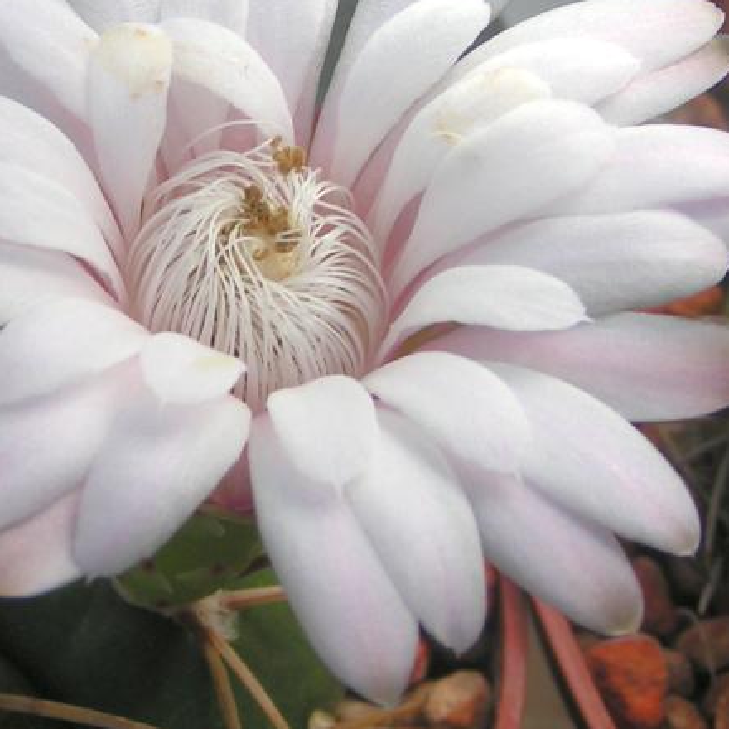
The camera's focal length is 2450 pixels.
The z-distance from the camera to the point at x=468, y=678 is 0.192 meters.
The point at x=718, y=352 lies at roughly 0.130 meters from the camera.
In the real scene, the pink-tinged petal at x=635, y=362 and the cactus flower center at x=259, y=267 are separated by 0.023 meters, point to point.
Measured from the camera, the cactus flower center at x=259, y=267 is 0.143 meters away.
